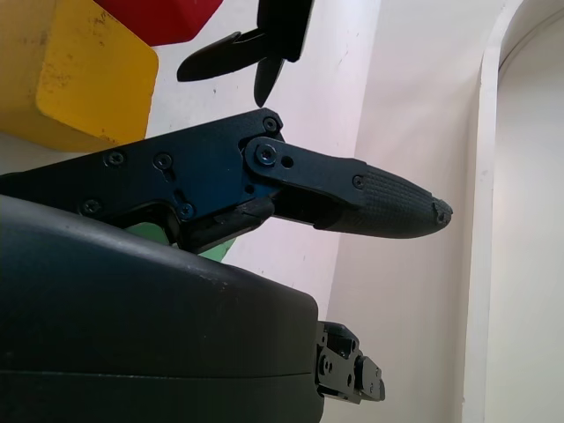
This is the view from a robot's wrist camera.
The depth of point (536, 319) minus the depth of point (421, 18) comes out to -24.5 cm.
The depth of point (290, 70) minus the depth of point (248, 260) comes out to 5.9 cm.
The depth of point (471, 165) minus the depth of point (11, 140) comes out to 52.0 cm.
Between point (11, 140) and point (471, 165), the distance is 70.7 cm.
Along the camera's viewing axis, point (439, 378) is 61.6 cm out.
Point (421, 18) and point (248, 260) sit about 87.0 cm from each other.
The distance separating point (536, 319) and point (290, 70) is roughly 64.5 cm.
